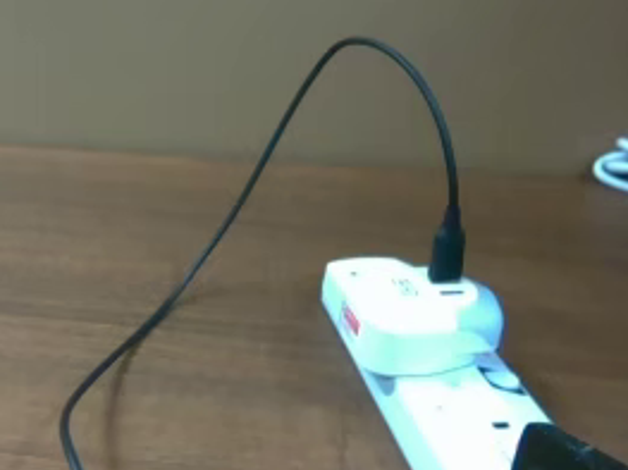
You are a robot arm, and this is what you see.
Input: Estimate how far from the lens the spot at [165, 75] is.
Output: Approximately 608 mm
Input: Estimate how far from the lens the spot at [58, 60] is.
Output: Approximately 589 mm
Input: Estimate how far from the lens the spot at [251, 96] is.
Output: Approximately 627 mm
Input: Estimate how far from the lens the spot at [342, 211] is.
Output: Approximately 582 mm
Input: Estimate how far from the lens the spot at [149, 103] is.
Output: Approximately 617 mm
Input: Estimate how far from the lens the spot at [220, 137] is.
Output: Approximately 641 mm
